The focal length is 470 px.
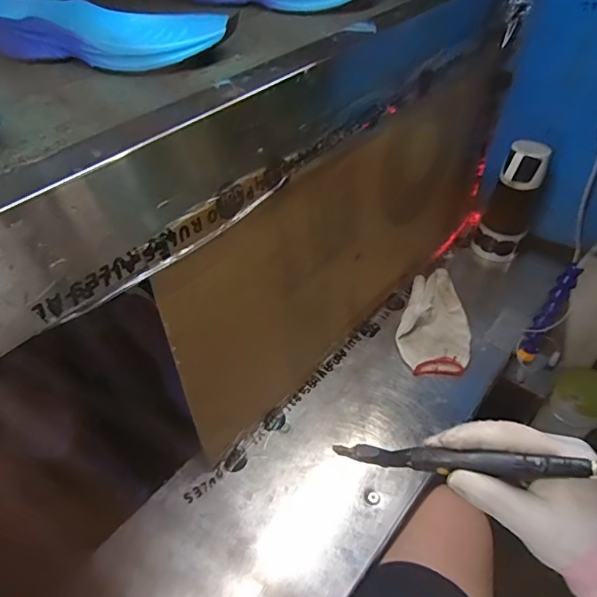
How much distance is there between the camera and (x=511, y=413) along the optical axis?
2.421 ft

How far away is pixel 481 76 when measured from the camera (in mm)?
736

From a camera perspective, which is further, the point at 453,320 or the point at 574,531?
the point at 453,320

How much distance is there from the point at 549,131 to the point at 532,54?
0.431ft

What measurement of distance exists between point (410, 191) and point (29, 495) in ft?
2.129

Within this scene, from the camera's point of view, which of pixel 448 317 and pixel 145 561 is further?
pixel 448 317

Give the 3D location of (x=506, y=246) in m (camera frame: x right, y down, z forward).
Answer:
(0.350, -0.089, 0.819)

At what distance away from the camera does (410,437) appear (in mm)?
611

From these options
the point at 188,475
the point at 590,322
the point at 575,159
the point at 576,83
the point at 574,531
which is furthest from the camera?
the point at 590,322

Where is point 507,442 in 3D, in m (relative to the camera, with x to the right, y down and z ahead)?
(0.127, 0.088, 0.298)

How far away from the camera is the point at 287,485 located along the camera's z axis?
564 millimetres

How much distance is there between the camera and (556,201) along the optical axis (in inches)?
33.65

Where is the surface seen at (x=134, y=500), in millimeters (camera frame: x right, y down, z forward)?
(-205, 254, 585)

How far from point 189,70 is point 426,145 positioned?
1.356 feet

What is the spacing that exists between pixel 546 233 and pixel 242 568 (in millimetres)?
754

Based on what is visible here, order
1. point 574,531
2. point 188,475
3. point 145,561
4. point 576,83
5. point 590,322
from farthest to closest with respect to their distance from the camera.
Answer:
1. point 590,322
2. point 576,83
3. point 188,475
4. point 145,561
5. point 574,531

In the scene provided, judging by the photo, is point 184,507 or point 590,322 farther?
point 590,322

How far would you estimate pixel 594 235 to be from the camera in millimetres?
821

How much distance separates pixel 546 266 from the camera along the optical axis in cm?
85.3

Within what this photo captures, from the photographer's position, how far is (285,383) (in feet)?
2.112

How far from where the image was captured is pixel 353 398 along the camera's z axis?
0.653 metres

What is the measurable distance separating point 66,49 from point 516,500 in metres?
0.520

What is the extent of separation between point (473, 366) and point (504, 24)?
0.504 metres
